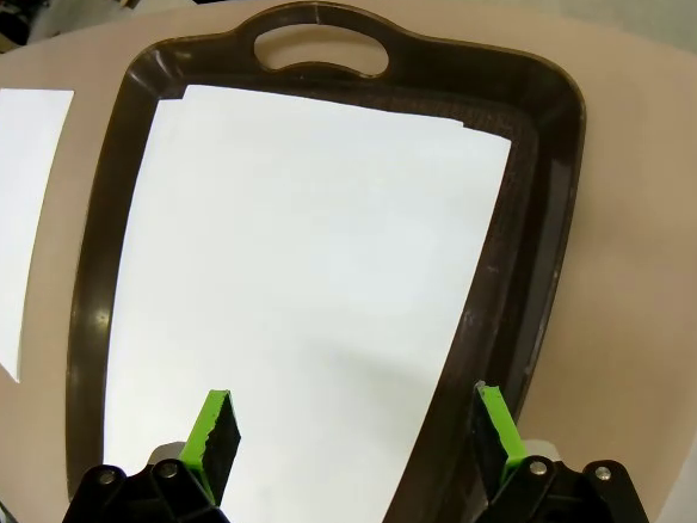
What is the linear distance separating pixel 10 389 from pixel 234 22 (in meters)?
0.43

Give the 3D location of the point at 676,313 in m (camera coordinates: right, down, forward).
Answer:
(0.159, 0.025, 0.166)

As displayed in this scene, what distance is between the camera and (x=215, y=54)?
0.802 feet

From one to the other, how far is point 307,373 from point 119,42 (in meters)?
0.32

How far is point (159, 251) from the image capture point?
26.8cm

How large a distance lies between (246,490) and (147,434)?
8.7cm

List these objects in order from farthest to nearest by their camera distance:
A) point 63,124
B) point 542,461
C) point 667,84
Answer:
point 63,124 > point 667,84 > point 542,461

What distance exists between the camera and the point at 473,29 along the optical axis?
0.21 m

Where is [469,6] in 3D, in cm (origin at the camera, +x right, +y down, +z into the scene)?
(6.8, -14.4, 20.8)

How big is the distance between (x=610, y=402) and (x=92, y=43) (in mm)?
482

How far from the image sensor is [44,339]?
1.056ft

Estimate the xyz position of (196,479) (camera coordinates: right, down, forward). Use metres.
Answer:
(-0.037, 0.053, 0.092)

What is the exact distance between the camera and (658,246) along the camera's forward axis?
6.73 inches

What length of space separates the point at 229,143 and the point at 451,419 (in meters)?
0.20

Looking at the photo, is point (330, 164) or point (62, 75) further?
point (62, 75)

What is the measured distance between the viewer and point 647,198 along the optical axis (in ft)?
0.57

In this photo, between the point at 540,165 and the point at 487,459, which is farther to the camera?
the point at 540,165

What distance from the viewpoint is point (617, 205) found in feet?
0.59

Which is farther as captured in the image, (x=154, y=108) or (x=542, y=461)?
(x=154, y=108)

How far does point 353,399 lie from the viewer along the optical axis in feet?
0.72

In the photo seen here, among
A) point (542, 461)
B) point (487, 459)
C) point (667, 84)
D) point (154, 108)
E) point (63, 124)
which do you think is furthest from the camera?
point (63, 124)

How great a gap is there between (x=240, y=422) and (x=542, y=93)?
24.5cm

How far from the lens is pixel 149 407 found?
0.27 meters
